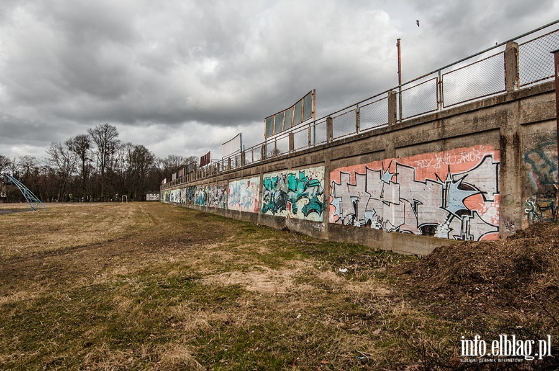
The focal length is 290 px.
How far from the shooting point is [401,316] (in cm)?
455

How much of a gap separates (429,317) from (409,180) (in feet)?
18.1

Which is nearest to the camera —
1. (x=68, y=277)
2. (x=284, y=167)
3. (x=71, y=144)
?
(x=68, y=277)

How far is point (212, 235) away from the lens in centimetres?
1450

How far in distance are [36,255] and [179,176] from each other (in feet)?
161

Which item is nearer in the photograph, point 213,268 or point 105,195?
point 213,268

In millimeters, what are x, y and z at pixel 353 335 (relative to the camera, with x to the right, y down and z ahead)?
(1023, 2086, 3984)

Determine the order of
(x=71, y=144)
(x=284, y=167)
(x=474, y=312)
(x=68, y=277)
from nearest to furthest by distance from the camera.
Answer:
1. (x=474, y=312)
2. (x=68, y=277)
3. (x=284, y=167)
4. (x=71, y=144)

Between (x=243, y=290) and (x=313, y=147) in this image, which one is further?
(x=313, y=147)

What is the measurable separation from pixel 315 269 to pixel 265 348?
404 centimetres

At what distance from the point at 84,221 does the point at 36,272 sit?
15.3 m

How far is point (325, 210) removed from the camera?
1280cm

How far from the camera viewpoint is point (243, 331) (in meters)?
4.20

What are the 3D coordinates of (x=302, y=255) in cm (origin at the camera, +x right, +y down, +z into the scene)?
(74, 231, 938)

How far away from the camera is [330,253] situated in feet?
31.5

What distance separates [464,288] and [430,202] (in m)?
3.68

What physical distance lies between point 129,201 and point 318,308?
77.1 meters

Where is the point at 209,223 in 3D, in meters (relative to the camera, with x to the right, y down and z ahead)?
(-5.11, 2.75, 20.95)

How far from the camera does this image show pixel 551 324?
3832 mm

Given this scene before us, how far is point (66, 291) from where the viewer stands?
238 inches

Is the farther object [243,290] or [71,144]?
[71,144]

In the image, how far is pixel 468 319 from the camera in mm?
4324

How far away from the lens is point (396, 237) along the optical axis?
943 centimetres
